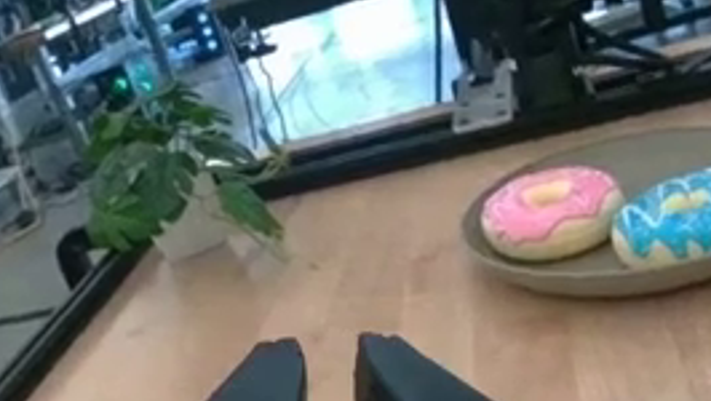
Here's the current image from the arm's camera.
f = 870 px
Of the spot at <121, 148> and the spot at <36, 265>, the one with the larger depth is the spot at <36, 265>.
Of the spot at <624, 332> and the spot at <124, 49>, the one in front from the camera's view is the spot at <624, 332>.
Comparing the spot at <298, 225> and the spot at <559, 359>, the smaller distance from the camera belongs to the spot at <559, 359>.
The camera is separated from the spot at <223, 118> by 72.9 cm.
